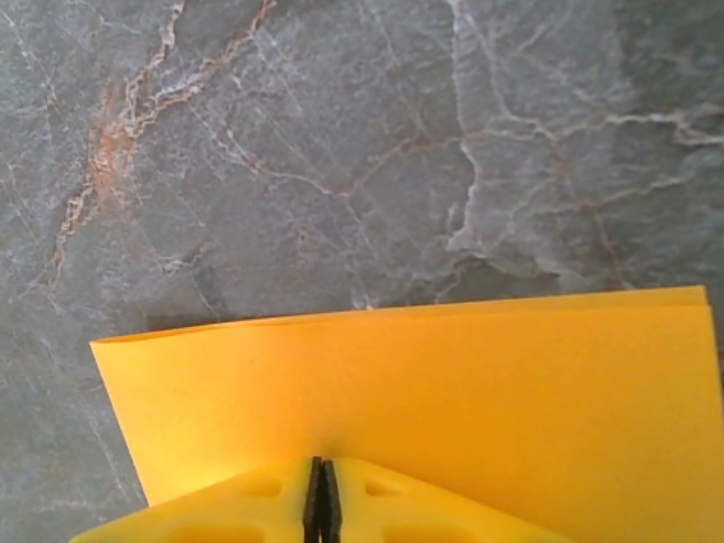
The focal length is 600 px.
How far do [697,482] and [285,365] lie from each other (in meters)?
0.053

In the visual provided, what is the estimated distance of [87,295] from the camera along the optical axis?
0.366 ft

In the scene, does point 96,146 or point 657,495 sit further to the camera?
point 96,146

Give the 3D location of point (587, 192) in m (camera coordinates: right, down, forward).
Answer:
(0.023, -0.008, 0.063)

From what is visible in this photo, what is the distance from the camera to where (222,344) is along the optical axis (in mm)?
93

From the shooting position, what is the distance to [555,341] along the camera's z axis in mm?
68

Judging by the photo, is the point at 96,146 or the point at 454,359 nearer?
the point at 454,359

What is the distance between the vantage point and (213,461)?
10.2cm

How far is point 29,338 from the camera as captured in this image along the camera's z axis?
0.127 m

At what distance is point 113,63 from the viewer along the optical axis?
90 millimetres

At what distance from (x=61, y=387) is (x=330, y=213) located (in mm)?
84

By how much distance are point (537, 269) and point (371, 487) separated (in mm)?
36

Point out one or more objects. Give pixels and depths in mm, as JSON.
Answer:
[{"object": "paper", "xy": [472, 371], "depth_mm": 74}]

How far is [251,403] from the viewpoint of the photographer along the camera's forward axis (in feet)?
0.308

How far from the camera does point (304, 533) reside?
67 millimetres

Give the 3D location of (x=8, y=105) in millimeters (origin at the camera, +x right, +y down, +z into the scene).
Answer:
(-67, -31, 107)

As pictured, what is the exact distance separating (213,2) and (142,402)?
70mm
